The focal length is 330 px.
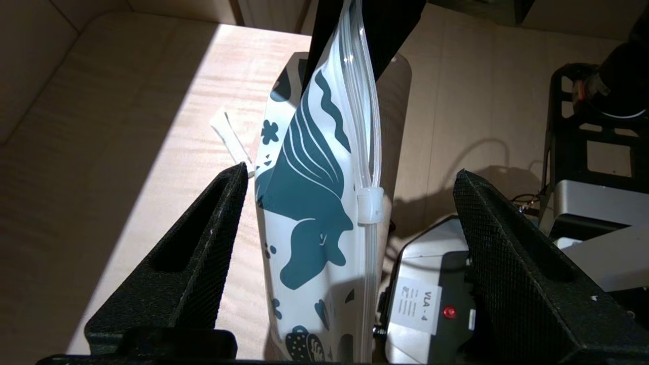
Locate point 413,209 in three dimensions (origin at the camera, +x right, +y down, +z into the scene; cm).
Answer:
(29.8, 6.9, 106.5)

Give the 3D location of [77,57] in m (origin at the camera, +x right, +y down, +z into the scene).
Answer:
(-0.262, -0.140, 0.351)

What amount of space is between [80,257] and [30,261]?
1.62 inches

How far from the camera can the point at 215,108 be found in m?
0.319

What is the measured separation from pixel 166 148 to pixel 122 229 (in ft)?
0.265

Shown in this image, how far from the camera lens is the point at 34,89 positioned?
330mm

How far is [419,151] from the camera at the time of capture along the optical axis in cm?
113.8

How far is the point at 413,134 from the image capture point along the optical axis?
116.2 cm

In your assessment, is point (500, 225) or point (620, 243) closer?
point (500, 225)

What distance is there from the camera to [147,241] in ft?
0.892

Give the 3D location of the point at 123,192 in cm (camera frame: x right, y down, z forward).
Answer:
(-17.4, 0.4, 28.9)

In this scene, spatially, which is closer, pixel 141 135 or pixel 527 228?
pixel 527 228

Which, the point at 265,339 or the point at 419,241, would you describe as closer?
the point at 265,339

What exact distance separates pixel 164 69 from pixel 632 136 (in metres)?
0.650

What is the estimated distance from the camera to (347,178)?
12.4 cm

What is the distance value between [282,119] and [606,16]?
5.545 ft

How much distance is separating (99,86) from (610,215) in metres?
0.645

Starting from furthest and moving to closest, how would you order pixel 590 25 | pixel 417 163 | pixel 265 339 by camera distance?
pixel 590 25 → pixel 417 163 → pixel 265 339

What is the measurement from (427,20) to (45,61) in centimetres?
137.5

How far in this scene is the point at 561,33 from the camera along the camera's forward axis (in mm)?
1338

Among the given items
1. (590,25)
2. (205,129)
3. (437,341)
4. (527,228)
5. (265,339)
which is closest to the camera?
(527,228)

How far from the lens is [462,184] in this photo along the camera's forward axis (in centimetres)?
11.7

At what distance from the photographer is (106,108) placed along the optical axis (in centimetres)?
32.5
